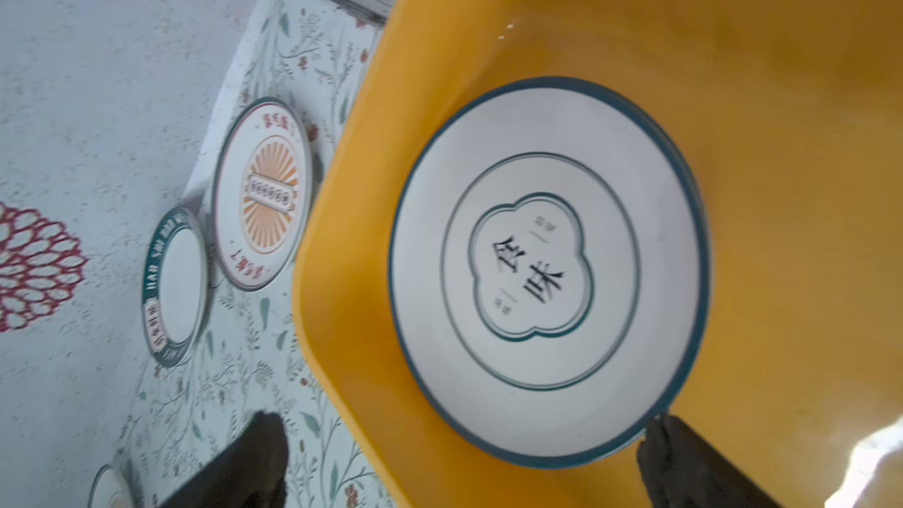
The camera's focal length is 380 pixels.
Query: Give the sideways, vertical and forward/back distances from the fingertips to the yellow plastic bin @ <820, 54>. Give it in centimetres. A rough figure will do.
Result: right by 13, up by 7, forward by 9
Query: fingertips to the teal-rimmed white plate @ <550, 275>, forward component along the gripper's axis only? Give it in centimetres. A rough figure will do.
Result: 11
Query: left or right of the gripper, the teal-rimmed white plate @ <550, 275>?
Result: right
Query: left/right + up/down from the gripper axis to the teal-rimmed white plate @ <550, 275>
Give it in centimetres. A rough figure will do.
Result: right by 4, down by 3
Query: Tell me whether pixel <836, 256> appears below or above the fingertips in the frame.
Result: above
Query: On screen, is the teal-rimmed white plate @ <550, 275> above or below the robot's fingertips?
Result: above
